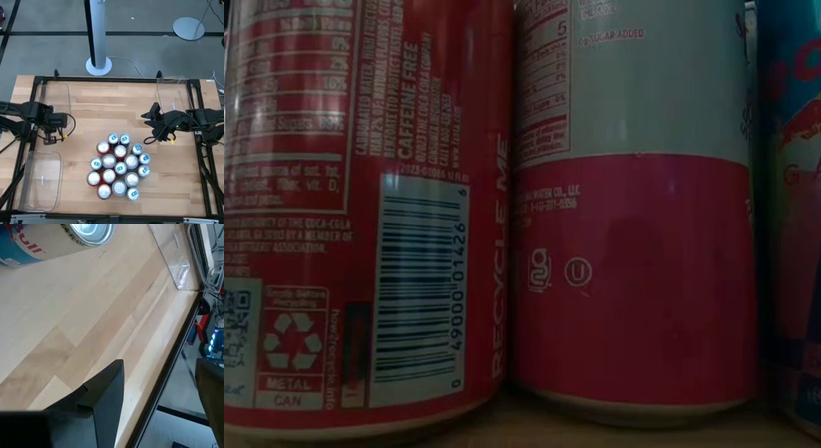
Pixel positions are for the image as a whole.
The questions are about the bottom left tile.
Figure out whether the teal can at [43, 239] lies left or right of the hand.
left
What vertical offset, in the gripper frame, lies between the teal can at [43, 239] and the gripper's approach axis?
2.8 inches up
